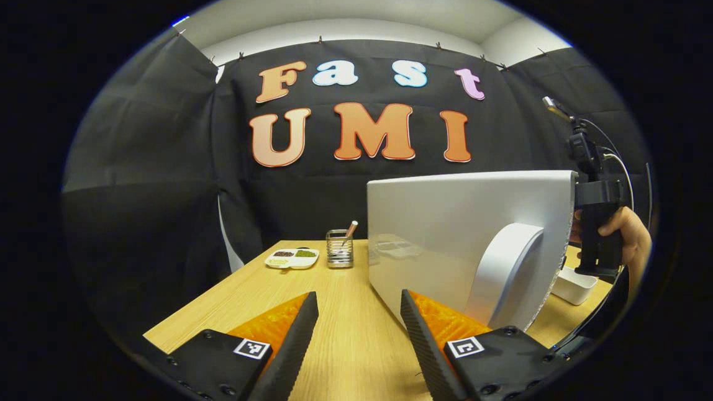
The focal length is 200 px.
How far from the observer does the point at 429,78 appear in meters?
0.84

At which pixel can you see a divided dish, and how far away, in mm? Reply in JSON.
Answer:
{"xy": [292, 258], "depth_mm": 599}

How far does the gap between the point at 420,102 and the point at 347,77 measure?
39.2 centimetres

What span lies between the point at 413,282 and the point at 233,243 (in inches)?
38.68

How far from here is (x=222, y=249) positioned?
82.5 cm

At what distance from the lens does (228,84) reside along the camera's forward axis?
77.8cm

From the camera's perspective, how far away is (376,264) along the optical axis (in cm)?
38.2

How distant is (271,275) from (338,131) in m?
0.71

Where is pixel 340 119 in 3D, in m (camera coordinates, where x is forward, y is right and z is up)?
(0.842, -0.071, 0.423)

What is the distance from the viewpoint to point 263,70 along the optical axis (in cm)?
80.3

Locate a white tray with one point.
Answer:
(574, 286)

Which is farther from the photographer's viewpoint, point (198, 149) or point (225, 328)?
point (198, 149)

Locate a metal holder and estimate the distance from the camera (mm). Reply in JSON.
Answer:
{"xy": [338, 258], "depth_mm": 577}

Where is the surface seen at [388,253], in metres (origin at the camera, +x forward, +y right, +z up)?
(0.323, 0.055, -0.102)

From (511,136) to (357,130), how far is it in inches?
34.49

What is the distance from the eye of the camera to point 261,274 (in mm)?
485

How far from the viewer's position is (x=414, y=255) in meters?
0.24

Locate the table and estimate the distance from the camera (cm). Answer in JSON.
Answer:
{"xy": [355, 350], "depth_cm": 20.9}

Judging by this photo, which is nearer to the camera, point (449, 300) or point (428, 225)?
point (449, 300)

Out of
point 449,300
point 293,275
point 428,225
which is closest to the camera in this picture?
point 449,300

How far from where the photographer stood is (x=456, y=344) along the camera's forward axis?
0.06 meters
